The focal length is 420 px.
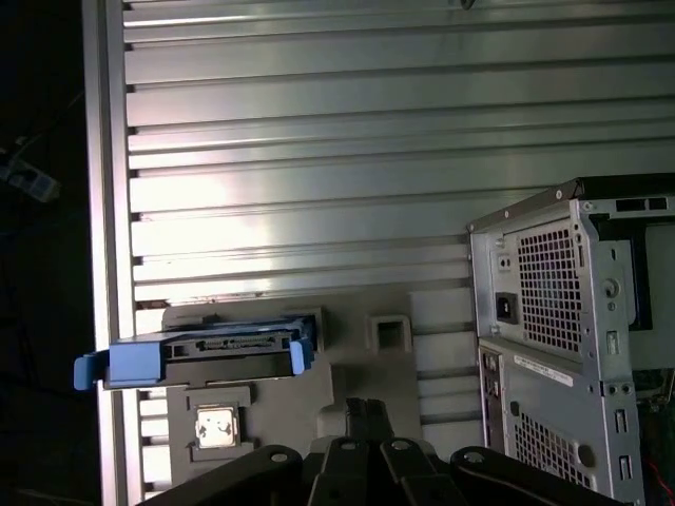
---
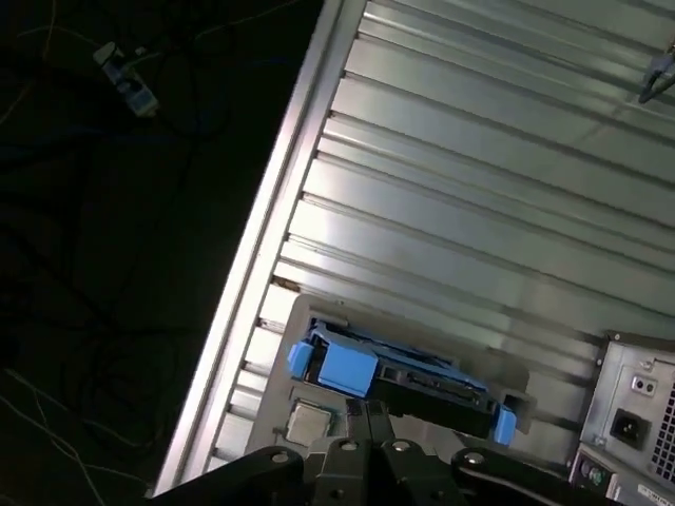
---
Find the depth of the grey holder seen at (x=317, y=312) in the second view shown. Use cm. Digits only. 35.7
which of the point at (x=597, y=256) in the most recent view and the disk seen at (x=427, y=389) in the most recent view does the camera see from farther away point at (x=597, y=256) in the most recent view
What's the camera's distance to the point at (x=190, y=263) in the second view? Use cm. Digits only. 119.1
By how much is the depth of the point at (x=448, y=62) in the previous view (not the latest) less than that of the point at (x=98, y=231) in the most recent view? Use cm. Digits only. 79.2
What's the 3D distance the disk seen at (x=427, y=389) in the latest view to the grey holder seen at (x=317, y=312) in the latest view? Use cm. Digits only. 15.6
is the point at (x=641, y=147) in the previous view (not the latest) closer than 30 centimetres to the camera no
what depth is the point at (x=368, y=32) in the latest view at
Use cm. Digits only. 38.5
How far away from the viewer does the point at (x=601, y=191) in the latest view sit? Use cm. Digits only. 38.3
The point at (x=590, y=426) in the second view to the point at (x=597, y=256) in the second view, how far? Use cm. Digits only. 15.1
